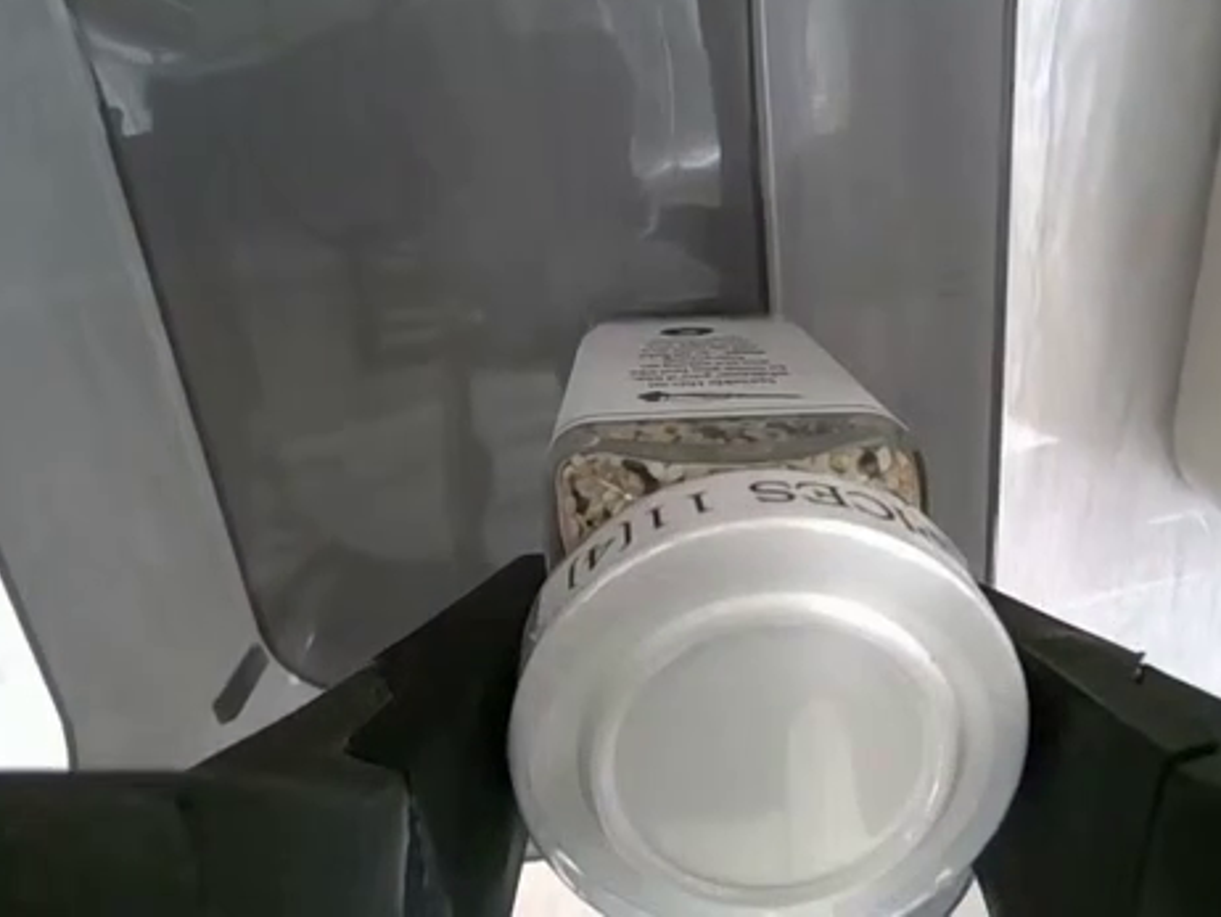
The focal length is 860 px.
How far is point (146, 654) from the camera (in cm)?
19.2
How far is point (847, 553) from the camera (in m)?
0.07
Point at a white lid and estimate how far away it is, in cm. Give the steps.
Location: (773, 714)
Opposite edges: (519, 693), (1024, 693)
Size in pixels = 1024 - 519 = 505 px
True size ≈ 4.4 cm
Depth = focal length × true size / size in pixels = 860 × 4.4 / 505 = 7.5 cm
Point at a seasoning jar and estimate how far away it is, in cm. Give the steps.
Location: (706, 397)
Opposite edges: (552, 445), (877, 399)
Size in pixels = √((877 - 552)² + (445 - 399)²) = 328 px
True size ≈ 4.0 cm
Depth = focal length × true size / size in pixels = 860 × 4.0 / 328 = 10.5 cm
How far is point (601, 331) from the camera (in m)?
0.16
